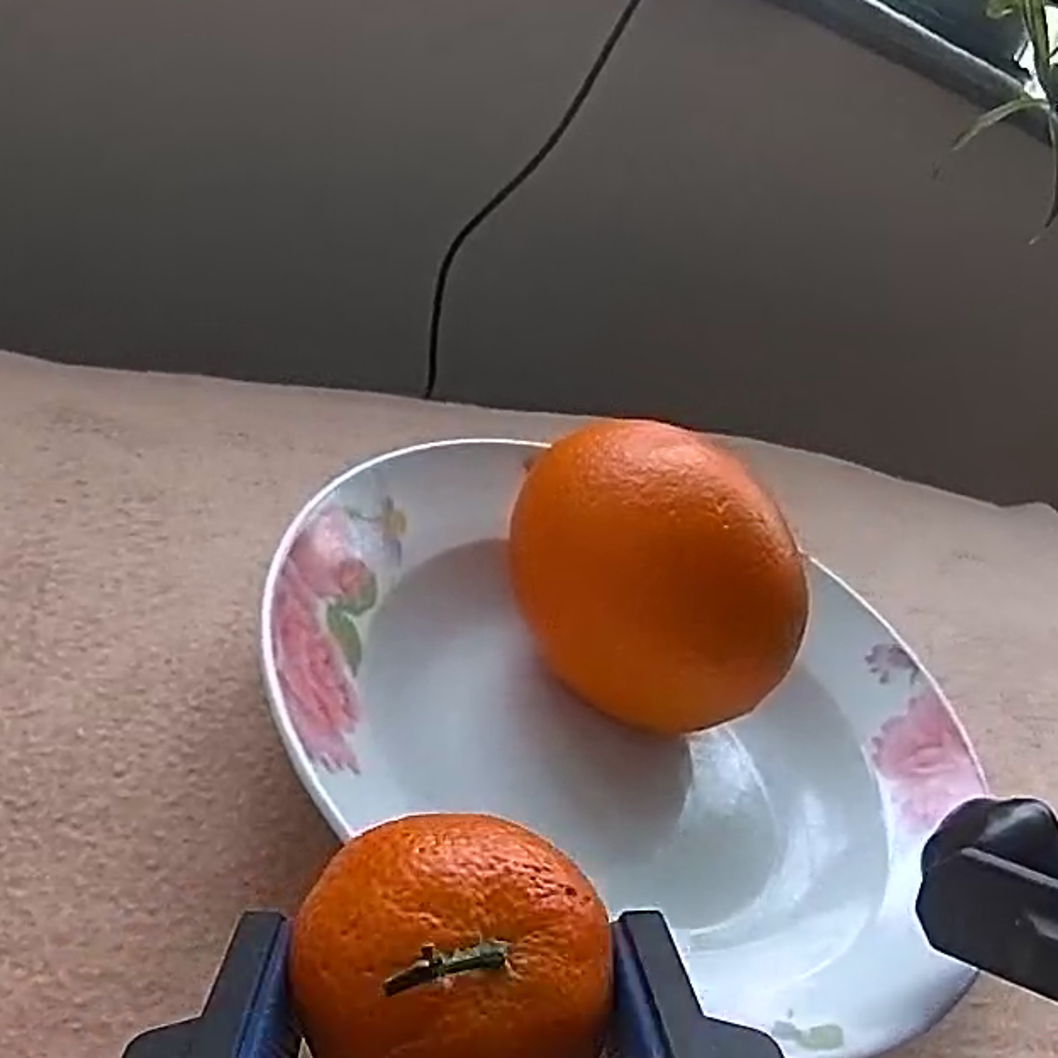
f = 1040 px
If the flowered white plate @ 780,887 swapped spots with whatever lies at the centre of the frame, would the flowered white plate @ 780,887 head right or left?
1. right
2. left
2
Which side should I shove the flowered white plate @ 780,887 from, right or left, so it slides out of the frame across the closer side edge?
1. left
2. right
1
